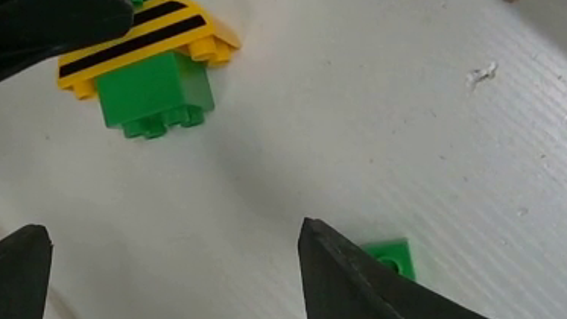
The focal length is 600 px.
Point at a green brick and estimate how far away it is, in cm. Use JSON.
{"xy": [163, 91], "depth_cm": 20.3}
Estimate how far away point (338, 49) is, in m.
0.212
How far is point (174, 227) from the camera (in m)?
0.235
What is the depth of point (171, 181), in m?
0.235
